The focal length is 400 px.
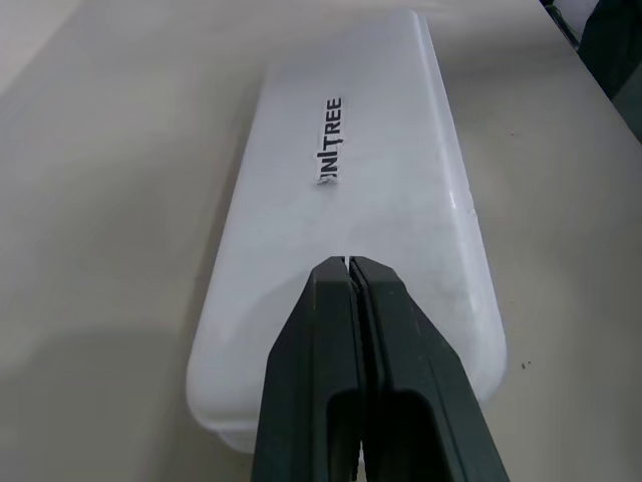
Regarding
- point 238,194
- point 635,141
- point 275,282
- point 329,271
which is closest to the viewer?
point 329,271

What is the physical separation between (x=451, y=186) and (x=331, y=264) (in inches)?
1.96

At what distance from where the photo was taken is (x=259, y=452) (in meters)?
0.054

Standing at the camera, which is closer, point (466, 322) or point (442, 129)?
point (466, 322)

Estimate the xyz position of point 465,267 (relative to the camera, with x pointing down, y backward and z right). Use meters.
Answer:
(0.006, -0.097, 0.036)

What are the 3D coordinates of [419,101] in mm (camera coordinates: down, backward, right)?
(-49, -139, 35)

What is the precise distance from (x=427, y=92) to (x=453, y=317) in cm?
8.8

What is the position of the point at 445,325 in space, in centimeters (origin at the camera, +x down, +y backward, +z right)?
(1.9, -9.0, 2.9)

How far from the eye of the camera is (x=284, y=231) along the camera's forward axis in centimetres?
11.8

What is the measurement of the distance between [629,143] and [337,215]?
0.196 metres

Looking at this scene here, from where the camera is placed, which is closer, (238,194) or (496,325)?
(496,325)

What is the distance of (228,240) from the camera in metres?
0.125

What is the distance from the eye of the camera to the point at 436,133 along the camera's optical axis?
0.128 metres

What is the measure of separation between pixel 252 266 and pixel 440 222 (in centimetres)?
5.4

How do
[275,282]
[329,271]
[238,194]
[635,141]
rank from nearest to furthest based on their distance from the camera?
[329,271]
[275,282]
[238,194]
[635,141]

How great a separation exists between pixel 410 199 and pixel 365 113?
0.044m

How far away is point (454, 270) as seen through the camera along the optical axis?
97 millimetres

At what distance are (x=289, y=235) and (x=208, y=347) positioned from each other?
0.039 metres

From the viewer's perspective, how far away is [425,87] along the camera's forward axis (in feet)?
0.475

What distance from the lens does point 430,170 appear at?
0.118 meters

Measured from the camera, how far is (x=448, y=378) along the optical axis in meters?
0.062

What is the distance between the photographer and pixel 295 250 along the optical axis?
114 millimetres
